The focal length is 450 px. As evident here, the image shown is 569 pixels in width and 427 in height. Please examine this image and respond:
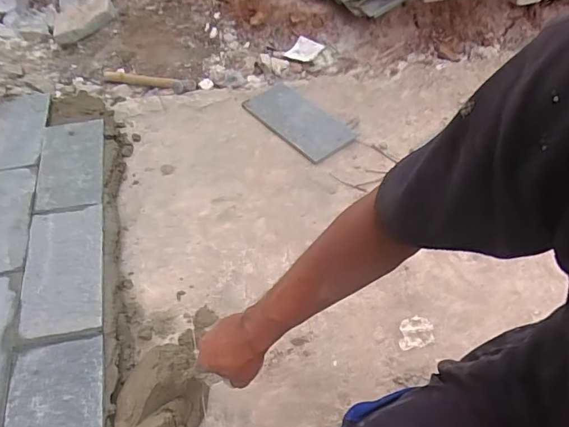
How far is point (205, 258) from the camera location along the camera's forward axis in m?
0.93

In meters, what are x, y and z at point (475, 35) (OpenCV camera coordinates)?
(0.577, -0.547, 1.475)

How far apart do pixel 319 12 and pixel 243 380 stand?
1304 millimetres

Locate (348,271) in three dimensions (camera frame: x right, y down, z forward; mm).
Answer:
(67, 63, 496)

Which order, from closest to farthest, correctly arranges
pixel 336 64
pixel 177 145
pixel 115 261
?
pixel 115 261, pixel 177 145, pixel 336 64

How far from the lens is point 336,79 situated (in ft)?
4.54

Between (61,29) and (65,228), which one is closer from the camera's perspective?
(65,228)

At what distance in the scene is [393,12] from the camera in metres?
1.50

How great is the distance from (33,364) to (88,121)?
65.0cm

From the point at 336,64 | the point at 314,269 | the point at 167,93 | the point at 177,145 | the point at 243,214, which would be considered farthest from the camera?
the point at 336,64

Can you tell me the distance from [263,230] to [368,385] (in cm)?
37.9

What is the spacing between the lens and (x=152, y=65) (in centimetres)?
144.3

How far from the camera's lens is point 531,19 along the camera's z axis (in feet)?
4.90

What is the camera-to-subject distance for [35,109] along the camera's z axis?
1121 mm

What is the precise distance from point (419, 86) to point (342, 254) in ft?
3.32

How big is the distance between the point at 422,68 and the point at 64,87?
1137mm

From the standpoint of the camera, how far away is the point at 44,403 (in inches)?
25.92

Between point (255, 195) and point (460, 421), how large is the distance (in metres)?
0.68

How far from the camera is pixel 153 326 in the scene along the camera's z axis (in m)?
0.82

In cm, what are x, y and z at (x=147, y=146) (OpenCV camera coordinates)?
(-36.3, -17.7, 115.3)

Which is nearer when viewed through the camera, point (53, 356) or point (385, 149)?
point (53, 356)

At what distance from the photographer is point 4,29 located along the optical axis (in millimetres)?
1653

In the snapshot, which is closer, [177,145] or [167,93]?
[177,145]
